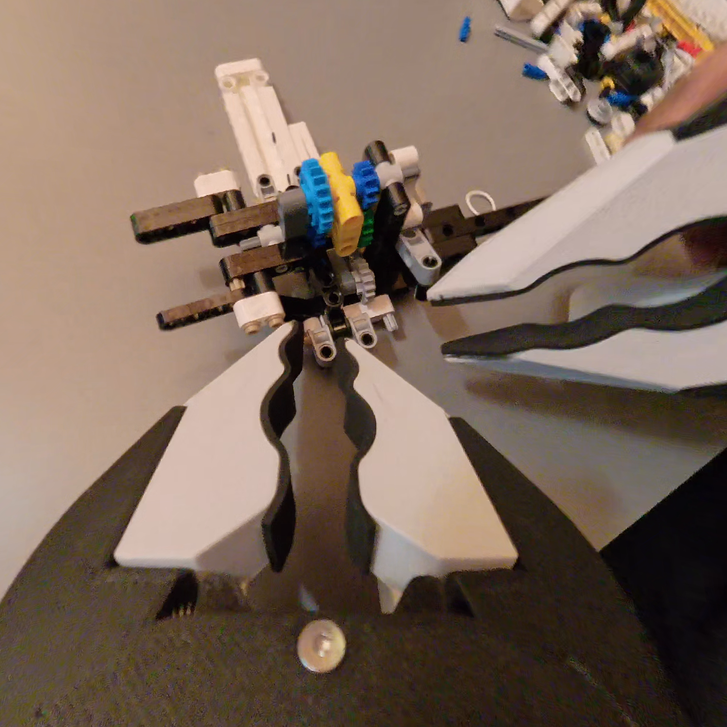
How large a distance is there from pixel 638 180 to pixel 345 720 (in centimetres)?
11.7

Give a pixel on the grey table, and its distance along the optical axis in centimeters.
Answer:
(59, 53), 17.7 centimeters

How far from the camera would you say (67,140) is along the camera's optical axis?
0.538ft

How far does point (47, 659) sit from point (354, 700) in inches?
1.58

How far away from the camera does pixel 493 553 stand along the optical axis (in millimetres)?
66

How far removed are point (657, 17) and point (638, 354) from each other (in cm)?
35.0

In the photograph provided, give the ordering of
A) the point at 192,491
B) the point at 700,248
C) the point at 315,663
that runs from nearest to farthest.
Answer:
1. the point at 315,663
2. the point at 192,491
3. the point at 700,248

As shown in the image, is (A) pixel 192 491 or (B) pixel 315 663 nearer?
(B) pixel 315 663

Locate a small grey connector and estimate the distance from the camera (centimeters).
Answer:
[324,347], 15.3 centimeters

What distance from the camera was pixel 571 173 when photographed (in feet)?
0.833

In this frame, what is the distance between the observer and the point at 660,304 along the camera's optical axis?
12.2cm

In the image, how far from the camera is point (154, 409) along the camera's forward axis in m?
0.140

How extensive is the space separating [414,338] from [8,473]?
0.523ft

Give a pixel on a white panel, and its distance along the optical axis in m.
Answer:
(260, 120), 0.181 m

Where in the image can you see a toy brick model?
(337, 218)

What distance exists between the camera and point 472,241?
157mm

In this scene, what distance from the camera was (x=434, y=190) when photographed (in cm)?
21.8

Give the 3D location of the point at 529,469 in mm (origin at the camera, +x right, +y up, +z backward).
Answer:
(70, -46, -178)

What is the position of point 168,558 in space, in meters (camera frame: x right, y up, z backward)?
(-0.032, -0.031, -0.060)

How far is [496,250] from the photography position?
116 millimetres
